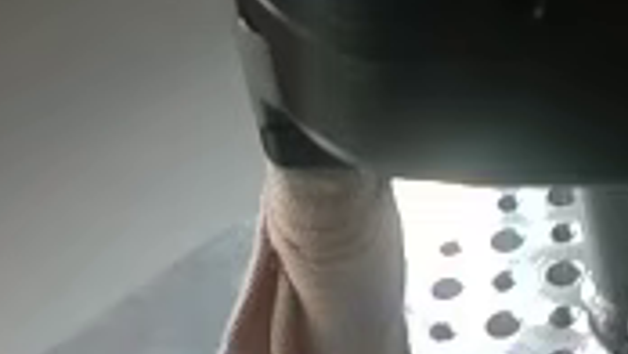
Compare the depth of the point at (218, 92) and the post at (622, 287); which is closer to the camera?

The post at (622, 287) is closest.

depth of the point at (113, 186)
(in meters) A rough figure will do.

Estimated at 1.65 m.

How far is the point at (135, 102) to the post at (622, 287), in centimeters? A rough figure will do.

Best guess: 163 cm.

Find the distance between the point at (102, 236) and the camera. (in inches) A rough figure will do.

Somewhere near 62 in.

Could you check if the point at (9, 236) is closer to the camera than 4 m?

yep

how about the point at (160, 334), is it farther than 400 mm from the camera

nope

